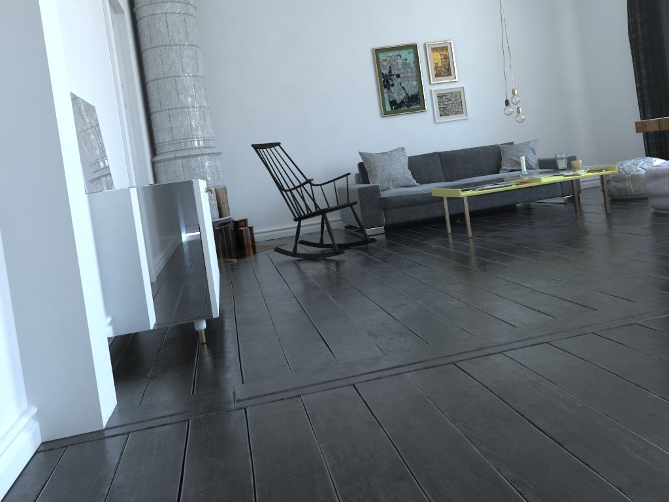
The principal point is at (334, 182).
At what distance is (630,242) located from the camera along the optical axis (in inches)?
137

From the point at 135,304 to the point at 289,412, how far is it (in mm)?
1051

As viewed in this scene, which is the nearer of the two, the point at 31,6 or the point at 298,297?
the point at 31,6

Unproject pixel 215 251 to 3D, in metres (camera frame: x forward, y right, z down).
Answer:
(3.48, -0.72, 0.42)

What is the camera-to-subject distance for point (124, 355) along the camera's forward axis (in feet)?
8.39

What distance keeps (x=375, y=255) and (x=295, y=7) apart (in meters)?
3.47

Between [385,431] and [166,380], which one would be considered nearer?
[385,431]

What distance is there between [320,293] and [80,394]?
1.68m

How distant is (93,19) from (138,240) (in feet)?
6.41

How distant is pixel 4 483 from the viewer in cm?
143

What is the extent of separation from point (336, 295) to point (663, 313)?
5.25 ft

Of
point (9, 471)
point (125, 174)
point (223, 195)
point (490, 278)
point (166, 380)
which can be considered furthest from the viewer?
point (223, 195)

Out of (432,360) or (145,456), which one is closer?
(145,456)

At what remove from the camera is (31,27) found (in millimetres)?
1720

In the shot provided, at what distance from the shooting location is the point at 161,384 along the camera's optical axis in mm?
2108

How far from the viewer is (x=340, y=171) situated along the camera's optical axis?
6.68 m

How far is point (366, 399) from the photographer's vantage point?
1710 millimetres

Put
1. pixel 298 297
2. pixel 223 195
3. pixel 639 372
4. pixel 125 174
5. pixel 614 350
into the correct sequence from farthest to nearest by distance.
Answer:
1. pixel 223 195
2. pixel 125 174
3. pixel 298 297
4. pixel 614 350
5. pixel 639 372

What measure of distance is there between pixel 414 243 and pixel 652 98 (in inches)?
132

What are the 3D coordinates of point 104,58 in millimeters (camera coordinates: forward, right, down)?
(3923, -1570, -844)

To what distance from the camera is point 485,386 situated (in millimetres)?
1688

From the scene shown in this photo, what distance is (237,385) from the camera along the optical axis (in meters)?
1.98

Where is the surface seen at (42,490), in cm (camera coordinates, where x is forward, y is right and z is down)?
(145, -74, 77)
